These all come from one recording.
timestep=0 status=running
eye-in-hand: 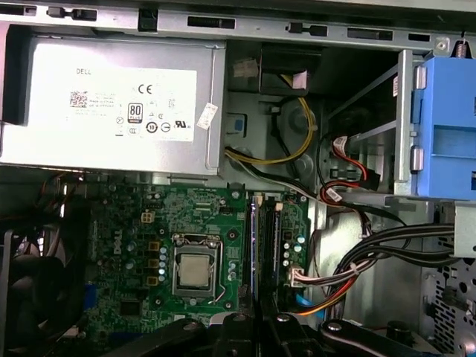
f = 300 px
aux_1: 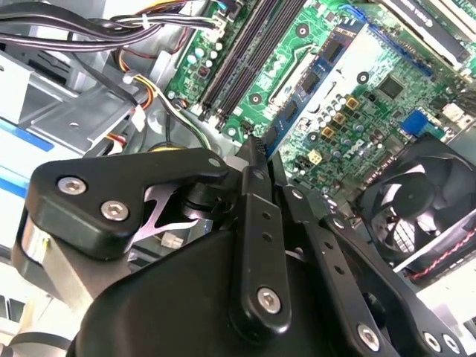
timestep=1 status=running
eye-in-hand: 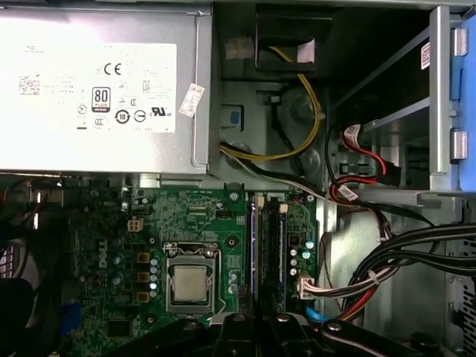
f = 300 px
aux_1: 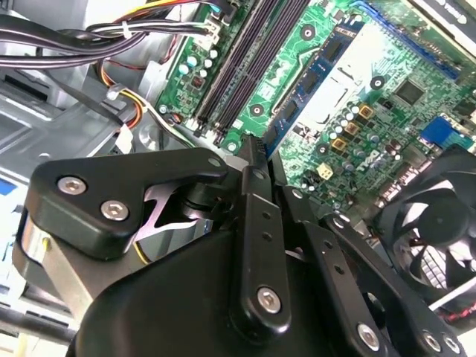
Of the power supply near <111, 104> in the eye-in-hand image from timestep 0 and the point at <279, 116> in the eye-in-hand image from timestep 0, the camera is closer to the power supply near <111, 104> in the eye-in-hand image from timestep 0.
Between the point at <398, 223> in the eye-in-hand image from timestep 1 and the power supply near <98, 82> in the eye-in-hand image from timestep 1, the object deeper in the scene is the point at <398, 223> in the eye-in-hand image from timestep 1.
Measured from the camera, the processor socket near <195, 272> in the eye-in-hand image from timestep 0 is 12.1 in away.
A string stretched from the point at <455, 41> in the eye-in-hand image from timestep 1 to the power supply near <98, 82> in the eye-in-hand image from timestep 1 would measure 6.6 in.
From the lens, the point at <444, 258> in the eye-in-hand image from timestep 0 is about 8.5 in away.
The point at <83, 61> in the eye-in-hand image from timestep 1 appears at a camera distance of 5.4 in.
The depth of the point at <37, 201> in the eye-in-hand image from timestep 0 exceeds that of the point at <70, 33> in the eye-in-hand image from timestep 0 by 2.3 in.
